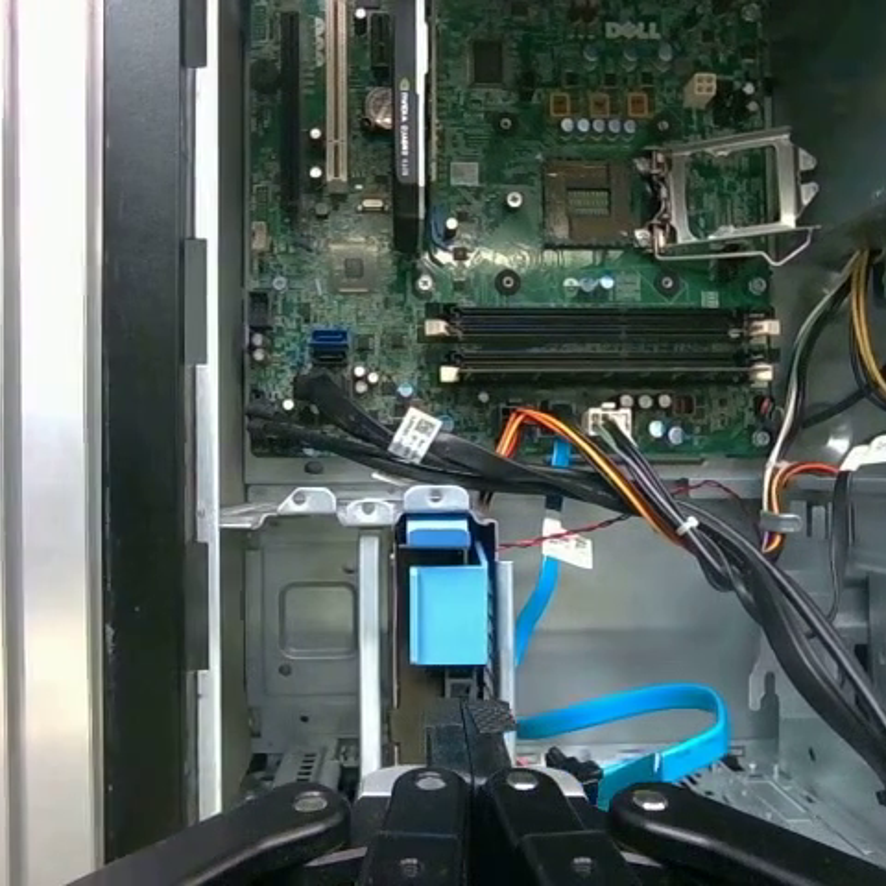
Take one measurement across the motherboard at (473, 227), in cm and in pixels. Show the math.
True size ≈ 23.2 cm
Edge pixels: (252, 226), (773, 230)
Size in pixels = sqrt((773 - 252)^2 + (230 - 226)^2) = 521 px
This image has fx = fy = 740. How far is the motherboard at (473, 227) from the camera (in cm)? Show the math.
Distance from the camera = focal length * true size / size in pixels = 740 * 23.2 / 521 = 33.0 cm
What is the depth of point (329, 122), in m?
0.323
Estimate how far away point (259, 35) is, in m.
0.338
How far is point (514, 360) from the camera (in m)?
0.329
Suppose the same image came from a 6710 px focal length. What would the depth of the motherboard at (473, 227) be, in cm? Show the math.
Distance from the camera = focal length * true size / size in pixels = 6710 * 23.2 / 521 = 298.8 cm
